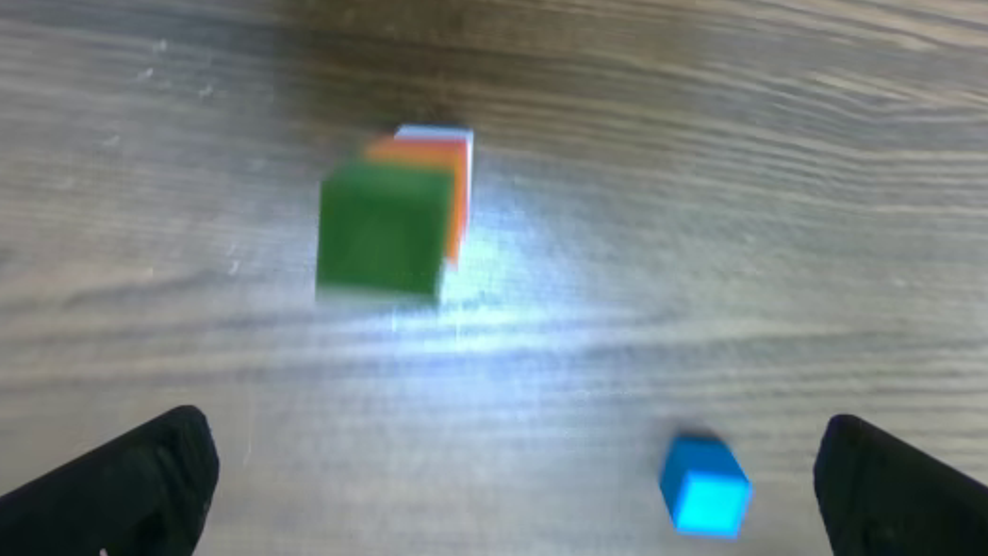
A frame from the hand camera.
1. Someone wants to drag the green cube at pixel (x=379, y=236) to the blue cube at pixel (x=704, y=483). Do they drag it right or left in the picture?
right
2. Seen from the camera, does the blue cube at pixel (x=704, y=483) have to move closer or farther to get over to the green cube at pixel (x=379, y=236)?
closer
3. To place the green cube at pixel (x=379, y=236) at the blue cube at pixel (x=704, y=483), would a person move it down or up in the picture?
down
